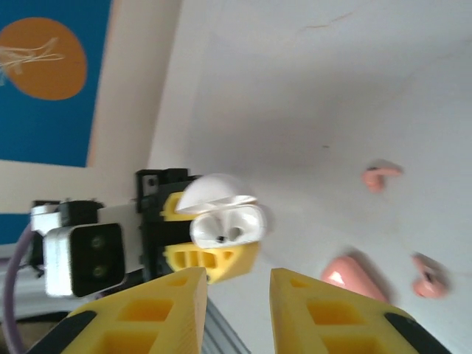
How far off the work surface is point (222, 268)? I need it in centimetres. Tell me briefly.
It's 15.2 cm up.

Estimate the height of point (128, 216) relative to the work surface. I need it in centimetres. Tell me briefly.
Its height is 18.5 cm.

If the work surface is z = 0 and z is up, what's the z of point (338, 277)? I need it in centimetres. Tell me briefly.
It's 2.1 cm up.

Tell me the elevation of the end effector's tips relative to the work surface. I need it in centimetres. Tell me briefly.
The tips are 20.2 cm up.

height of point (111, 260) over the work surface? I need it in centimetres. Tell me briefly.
Its height is 20.6 cm.

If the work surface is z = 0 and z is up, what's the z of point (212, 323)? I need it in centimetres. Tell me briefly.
It's 0.0 cm up.

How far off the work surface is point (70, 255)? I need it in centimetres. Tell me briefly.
Its height is 23.2 cm.

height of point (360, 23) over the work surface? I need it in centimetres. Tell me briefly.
Its height is 0.0 cm.

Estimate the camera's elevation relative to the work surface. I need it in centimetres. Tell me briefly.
The camera is at 26.3 cm.

